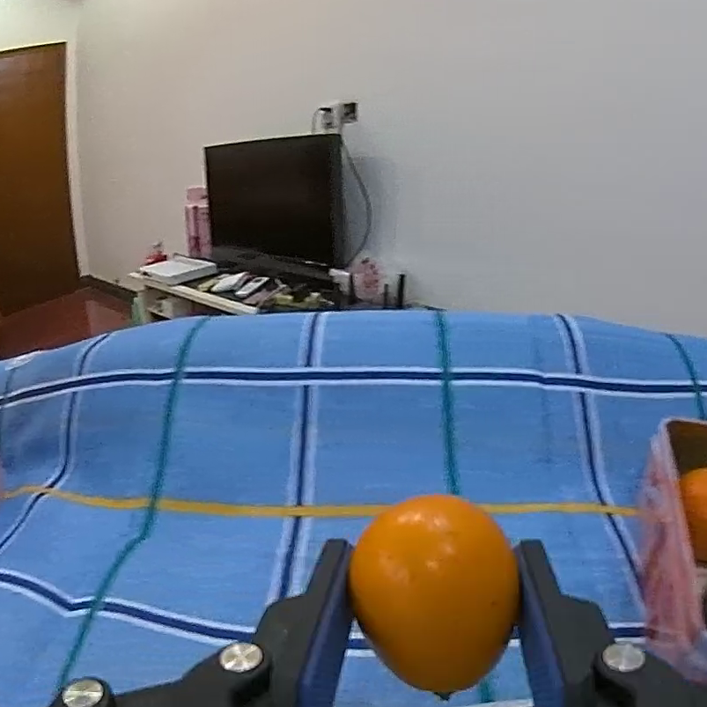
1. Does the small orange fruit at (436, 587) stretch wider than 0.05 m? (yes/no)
No.
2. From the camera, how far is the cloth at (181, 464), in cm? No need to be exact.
27 cm.
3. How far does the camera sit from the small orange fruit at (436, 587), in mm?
96 mm.
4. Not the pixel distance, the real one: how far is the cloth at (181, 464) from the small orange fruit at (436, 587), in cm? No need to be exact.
22 cm.
